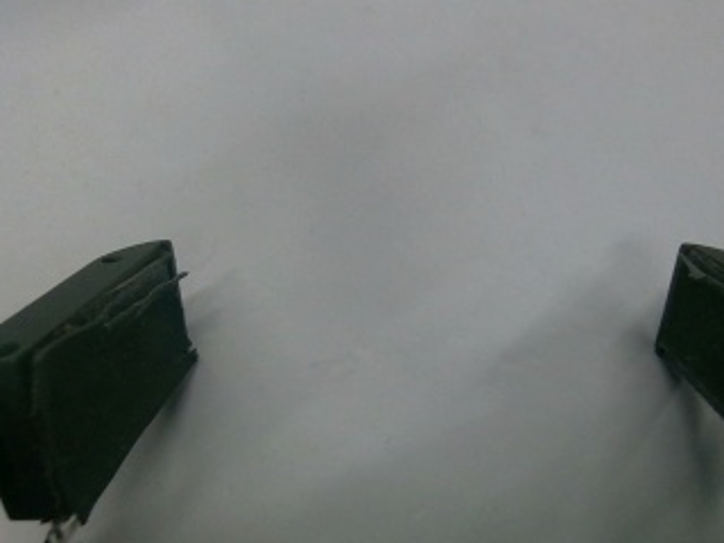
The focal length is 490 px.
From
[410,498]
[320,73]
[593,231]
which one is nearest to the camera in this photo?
[410,498]

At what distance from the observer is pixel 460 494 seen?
0.279 feet

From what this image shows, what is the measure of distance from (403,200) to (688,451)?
75 millimetres

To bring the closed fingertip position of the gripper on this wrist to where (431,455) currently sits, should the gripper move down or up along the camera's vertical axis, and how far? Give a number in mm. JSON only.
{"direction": "down", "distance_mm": 27}

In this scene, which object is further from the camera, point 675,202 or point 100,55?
point 100,55

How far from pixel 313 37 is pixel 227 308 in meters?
0.078

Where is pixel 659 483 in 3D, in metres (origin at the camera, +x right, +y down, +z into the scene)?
(0.054, 0.038, 0.086)

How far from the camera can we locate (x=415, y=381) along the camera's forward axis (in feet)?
0.305

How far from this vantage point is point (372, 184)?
0.112m

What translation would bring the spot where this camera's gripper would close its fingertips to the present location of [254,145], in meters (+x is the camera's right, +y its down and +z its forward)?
(-0.042, -0.036, 0.005)

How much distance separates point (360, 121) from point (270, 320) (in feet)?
0.177

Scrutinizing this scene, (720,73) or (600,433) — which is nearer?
(600,433)

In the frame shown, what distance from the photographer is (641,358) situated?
9.4 cm

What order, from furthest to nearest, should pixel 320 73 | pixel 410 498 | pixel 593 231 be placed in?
pixel 320 73, pixel 593 231, pixel 410 498

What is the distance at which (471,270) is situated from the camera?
0.336ft

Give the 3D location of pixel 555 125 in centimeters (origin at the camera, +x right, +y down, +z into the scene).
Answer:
(4.8, -3.6, 11.7)

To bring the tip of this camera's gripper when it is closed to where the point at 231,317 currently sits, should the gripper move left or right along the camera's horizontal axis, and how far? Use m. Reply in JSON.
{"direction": "left", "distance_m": 0.042}

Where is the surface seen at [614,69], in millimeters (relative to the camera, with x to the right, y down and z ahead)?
(67, -53, 125)

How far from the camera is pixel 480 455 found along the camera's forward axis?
8.8cm

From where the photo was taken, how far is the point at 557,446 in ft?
0.290

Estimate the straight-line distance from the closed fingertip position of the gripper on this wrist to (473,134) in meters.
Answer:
0.041

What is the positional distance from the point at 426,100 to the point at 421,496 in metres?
0.090

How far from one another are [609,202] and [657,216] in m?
0.011

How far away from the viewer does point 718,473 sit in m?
0.086

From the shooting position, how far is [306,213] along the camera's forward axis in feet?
0.357

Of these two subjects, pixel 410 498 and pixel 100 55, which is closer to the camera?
pixel 410 498

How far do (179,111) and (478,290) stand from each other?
3.28 inches
